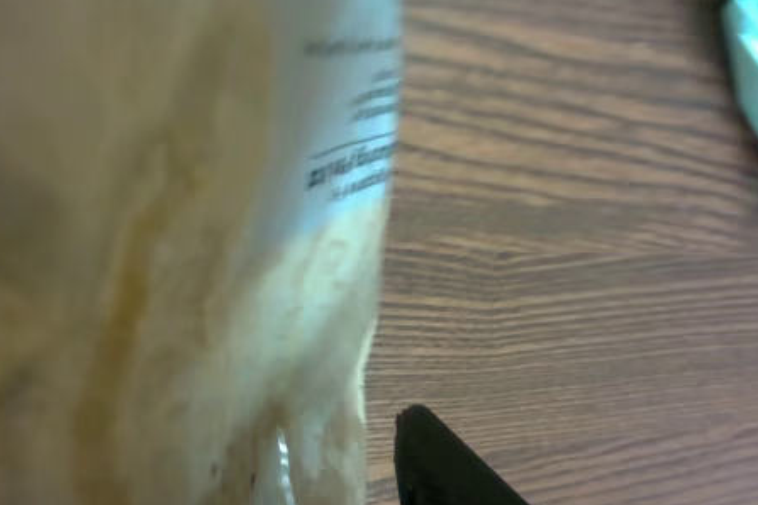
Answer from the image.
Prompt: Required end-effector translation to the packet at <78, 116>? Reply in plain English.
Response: 0.055 m left, 0.040 m up and 0.064 m forward from the fingertips.

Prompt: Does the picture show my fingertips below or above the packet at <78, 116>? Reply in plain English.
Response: The fingertips appear below the packet at <78, 116> in the picture.

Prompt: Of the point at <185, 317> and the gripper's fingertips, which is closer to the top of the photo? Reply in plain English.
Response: The point at <185, 317> is closer to the top edge than the gripper's fingertips.

